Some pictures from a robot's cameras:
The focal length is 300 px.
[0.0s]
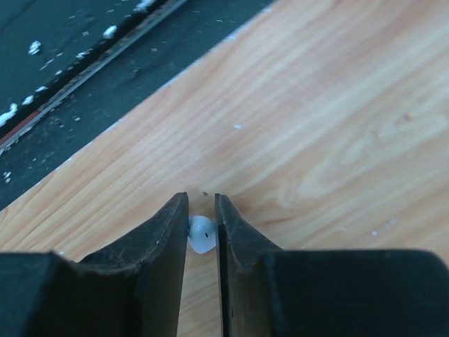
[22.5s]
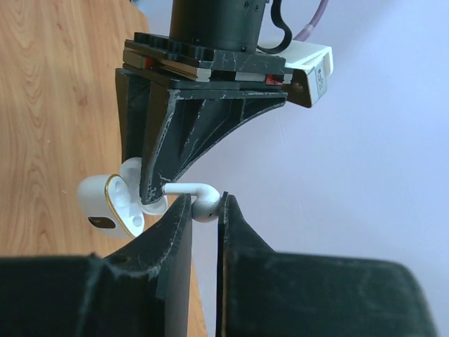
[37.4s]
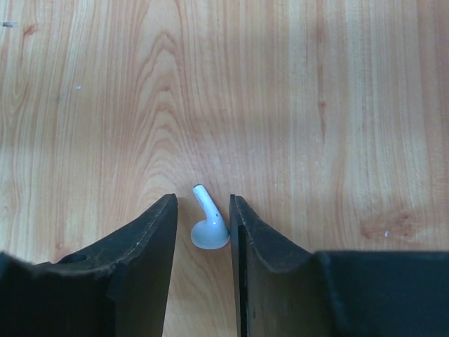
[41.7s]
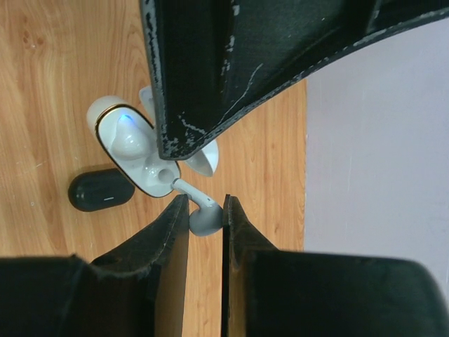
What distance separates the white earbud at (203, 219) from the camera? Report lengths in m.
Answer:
0.11
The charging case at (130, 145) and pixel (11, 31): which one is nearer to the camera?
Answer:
charging case at (130, 145)
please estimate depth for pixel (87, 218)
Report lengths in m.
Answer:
0.31
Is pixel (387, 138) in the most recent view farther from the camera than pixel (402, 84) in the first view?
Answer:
yes
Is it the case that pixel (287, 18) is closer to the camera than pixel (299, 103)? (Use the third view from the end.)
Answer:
no
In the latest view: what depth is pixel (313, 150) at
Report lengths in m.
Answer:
0.56
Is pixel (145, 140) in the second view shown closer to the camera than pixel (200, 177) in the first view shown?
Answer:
no
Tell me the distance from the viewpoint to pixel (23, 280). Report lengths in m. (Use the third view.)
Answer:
0.04
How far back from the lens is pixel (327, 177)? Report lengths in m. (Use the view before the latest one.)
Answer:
0.15
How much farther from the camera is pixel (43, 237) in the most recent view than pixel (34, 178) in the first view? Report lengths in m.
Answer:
0.10
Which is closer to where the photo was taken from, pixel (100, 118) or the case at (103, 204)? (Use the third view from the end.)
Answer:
case at (103, 204)
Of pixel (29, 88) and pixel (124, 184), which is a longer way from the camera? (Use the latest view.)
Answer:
pixel (124, 184)
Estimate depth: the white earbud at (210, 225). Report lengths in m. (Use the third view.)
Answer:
0.15
